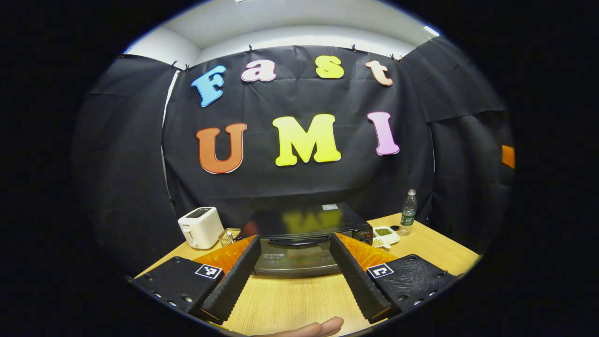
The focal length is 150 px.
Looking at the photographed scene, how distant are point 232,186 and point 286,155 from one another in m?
0.329

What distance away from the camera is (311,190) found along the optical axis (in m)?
0.720

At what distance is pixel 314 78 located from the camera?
72.2 cm

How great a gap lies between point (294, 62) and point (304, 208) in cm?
94.2

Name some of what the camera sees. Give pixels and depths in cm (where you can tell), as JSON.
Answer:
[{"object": "white toaster", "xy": [201, 227], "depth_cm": 42.8}, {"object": "wooden table", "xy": [299, 299]}, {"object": "black electric oven", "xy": [299, 243], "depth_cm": 27.1}, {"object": "small wire basket", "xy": [228, 236]}]

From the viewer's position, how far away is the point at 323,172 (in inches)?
28.76

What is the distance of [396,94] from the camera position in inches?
26.60

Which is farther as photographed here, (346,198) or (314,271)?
(346,198)

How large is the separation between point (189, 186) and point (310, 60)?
1139 mm

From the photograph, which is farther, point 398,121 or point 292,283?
point 398,121

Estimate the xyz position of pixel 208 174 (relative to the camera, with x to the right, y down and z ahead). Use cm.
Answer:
(-47.2, 1.5, 69.3)

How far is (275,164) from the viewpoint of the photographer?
73.3 centimetres

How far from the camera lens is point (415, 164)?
0.712 metres

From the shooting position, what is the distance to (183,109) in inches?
25.09

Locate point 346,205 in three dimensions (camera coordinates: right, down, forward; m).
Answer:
(0.155, 0.124, 0.453)

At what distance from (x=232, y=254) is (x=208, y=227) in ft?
1.669

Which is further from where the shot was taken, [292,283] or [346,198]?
[346,198]

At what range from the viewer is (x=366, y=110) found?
73.1 centimetres
